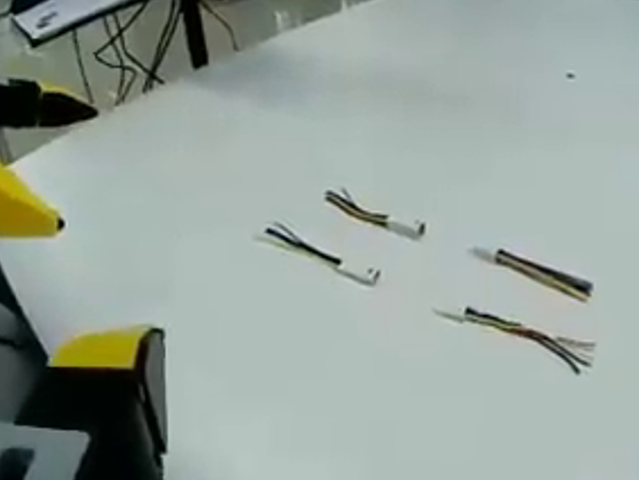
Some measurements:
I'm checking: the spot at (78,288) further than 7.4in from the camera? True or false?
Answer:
true
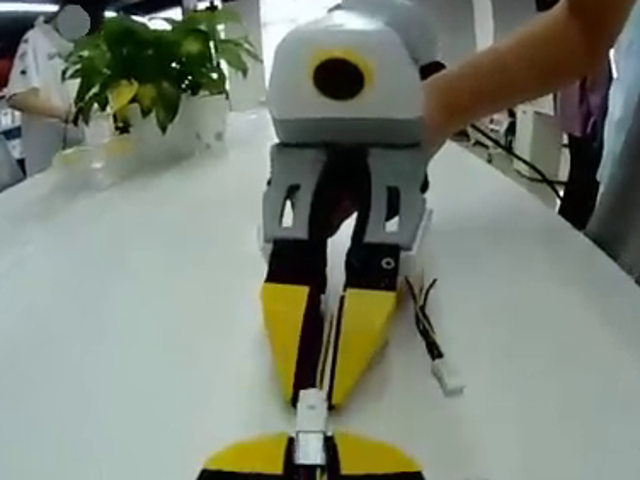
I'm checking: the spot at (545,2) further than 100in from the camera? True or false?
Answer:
true
